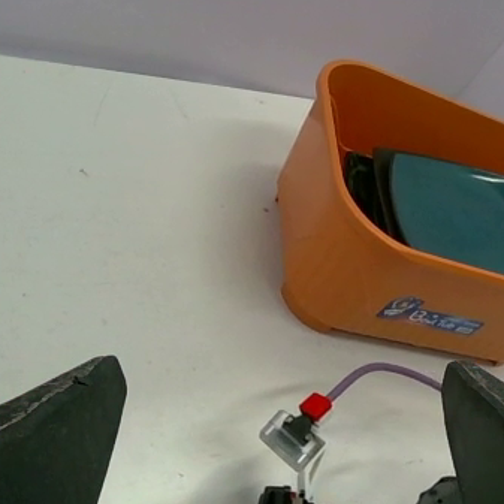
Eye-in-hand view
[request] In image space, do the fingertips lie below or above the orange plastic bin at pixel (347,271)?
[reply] The fingertips appear below the orange plastic bin at pixel (347,271) in the image.
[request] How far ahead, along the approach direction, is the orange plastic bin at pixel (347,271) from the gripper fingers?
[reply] Only counting the approach direction, the orange plastic bin is forward of the fingertip plane by 28.2 cm.
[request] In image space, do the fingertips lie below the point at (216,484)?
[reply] No.
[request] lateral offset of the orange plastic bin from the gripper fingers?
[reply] The TCP must translate sideways to align with the orange plastic bin, by 4.5 cm right.
